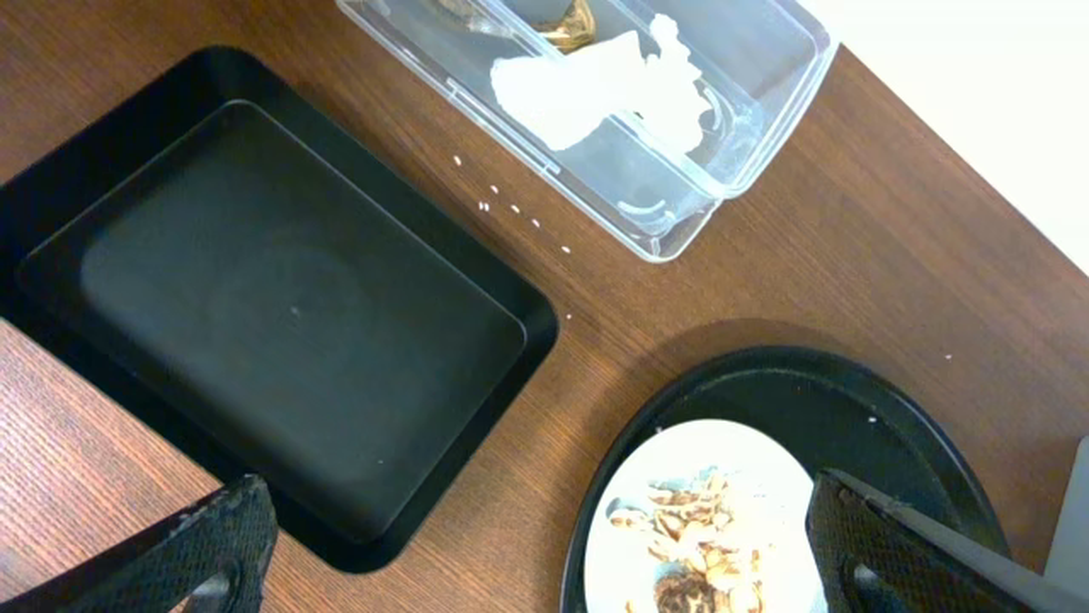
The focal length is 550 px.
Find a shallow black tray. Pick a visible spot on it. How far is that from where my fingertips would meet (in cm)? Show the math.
Where the fingertips would meet: at (539, 503), depth ≈ 9.5 cm
Shallow black tray: at (244, 280), depth ≈ 32.9 cm
Ahead = object depth - fingertip depth = 32.9 - 9.5 = 23.4 cm
Right of the fingertips ≈ -18.0 cm
Down from the fingertips ≈ -5.0 cm
Straight-line distance = √(ahead² + right² + down²) = √(23.4² + (-18.0)² + (-5.0)²) = 29.9 cm
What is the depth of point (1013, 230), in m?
0.546
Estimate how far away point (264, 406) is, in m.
0.316
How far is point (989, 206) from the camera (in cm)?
54.4
